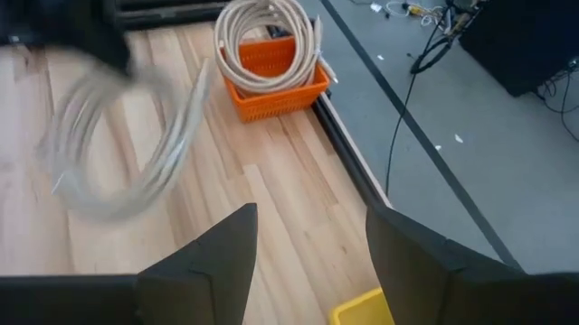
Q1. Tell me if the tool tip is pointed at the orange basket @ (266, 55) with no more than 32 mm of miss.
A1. no

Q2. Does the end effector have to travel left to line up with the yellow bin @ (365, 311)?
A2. no

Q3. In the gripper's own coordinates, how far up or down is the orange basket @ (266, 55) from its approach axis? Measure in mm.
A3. up by 55 mm

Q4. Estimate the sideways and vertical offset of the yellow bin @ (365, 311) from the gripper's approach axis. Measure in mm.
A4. right by 80 mm and down by 227 mm

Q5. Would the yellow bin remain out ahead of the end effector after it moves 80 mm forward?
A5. yes

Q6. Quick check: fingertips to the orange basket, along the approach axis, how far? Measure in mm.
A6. 423 mm

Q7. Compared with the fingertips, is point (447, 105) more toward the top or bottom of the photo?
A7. top

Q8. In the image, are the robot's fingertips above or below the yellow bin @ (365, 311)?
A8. above

